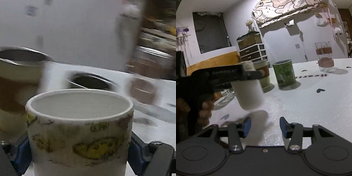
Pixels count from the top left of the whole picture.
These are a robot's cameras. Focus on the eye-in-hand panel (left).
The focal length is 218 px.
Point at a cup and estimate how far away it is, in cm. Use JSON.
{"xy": [79, 128], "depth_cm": 9.3}
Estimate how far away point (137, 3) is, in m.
1.247
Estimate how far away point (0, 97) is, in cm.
25.5
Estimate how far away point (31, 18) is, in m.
1.191
